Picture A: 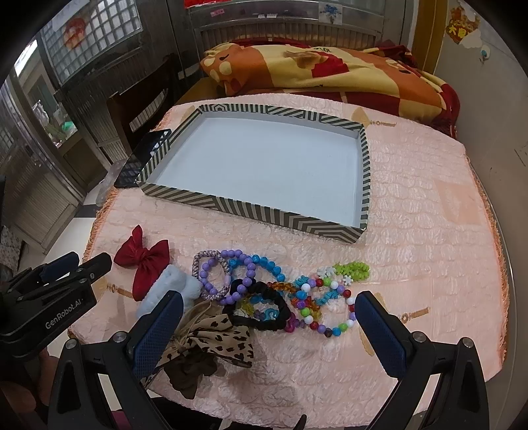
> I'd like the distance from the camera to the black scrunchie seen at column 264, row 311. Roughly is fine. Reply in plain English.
It's 20 centimeters away.
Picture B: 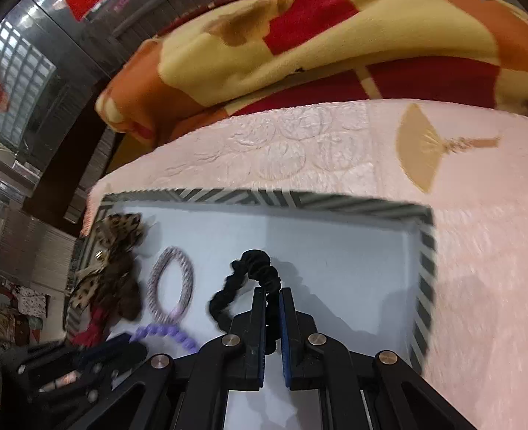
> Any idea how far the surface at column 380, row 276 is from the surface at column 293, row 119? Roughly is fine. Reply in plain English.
About 13 centimeters apart.
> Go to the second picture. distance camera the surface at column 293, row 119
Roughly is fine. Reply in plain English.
Looks like 17 centimeters.
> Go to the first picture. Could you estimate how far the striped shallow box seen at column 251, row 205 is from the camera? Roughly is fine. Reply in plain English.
I'd say 22 centimeters.
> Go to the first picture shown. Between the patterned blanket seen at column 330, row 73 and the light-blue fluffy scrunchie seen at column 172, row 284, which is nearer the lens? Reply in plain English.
The light-blue fluffy scrunchie.
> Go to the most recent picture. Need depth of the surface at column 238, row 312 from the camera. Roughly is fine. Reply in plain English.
It's 15 centimeters away.
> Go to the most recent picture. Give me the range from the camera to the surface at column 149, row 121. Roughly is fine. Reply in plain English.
Roughly 22 centimeters from the viewpoint.
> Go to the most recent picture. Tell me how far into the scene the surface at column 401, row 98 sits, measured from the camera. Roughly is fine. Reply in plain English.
The depth is 15 centimeters.
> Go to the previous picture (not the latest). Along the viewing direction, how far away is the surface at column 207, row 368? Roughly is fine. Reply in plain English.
About 16 centimeters.
